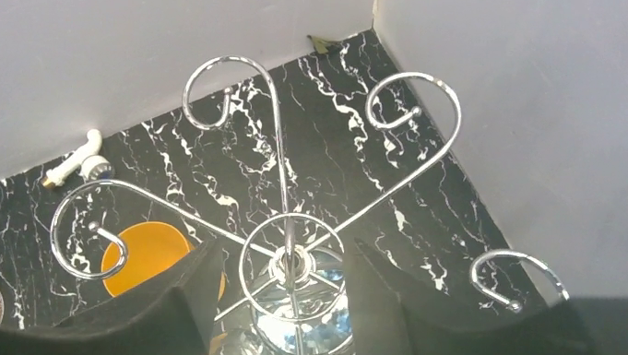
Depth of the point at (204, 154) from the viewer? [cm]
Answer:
58.3 cm from the camera.
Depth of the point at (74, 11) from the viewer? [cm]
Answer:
42.1 cm or so.
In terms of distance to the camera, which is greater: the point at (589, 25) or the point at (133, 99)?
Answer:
Farther: the point at (133, 99)
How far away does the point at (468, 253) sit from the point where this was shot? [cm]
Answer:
Close to 52.7 cm.
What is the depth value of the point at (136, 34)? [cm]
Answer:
Looks like 48.2 cm.
